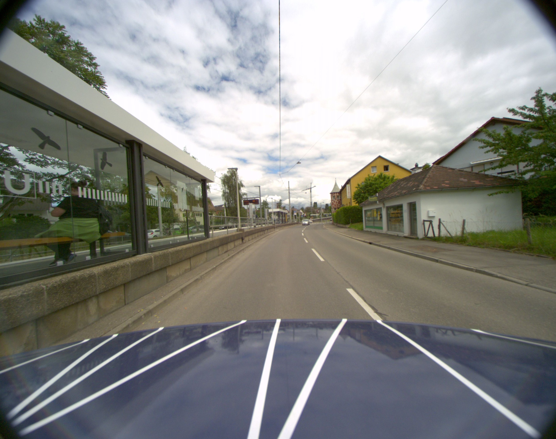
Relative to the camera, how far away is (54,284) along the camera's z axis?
252cm

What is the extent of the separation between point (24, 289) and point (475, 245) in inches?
474

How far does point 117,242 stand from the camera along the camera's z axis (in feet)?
12.1

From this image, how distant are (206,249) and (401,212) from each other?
492 inches

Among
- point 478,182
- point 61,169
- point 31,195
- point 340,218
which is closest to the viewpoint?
point 31,195

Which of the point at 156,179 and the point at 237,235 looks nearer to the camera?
the point at 156,179

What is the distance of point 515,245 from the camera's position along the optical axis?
6.34 metres

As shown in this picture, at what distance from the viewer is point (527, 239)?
6076 mm

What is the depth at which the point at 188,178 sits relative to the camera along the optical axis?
21.6 ft

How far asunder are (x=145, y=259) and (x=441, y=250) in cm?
1031

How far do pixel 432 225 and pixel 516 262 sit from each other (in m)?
4.22

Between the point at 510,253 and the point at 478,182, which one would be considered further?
the point at 478,182

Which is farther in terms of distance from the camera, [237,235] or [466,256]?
[237,235]

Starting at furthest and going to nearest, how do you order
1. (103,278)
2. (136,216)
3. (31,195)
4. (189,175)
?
(189,175), (136,216), (103,278), (31,195)

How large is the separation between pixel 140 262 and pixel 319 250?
7.95 metres

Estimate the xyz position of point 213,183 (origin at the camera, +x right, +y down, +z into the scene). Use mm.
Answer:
(-2692, -1570, 7964)

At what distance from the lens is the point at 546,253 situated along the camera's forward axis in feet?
18.6

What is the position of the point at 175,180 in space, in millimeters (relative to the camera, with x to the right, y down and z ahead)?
(-3557, -1421, 6698)

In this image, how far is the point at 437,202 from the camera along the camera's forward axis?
34.5 ft

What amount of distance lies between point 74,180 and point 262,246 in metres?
19.5

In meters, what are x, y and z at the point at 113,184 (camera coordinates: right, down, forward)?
(-28.66, -6.41, 33.74)

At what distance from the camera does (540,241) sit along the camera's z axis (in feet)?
19.2

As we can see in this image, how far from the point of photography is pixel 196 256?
19.7 ft
